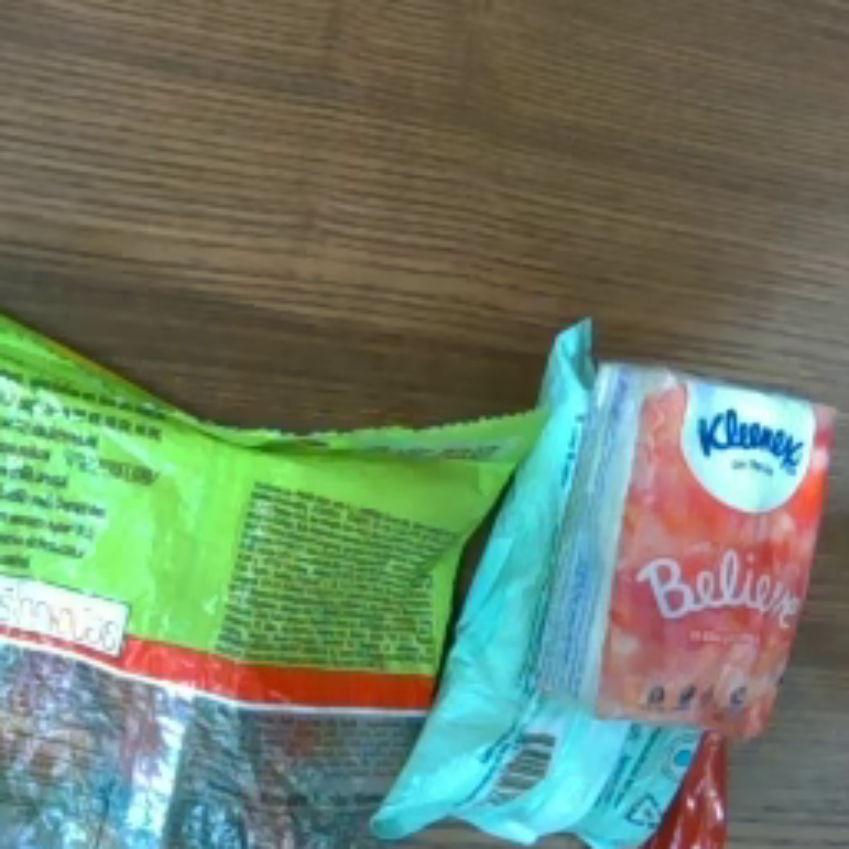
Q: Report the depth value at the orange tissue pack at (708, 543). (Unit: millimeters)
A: 218 mm
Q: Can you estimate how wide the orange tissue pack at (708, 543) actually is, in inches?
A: 2.1 in
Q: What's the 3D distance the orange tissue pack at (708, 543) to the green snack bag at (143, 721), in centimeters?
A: 12.6 cm
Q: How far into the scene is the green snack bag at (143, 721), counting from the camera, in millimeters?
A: 233 mm
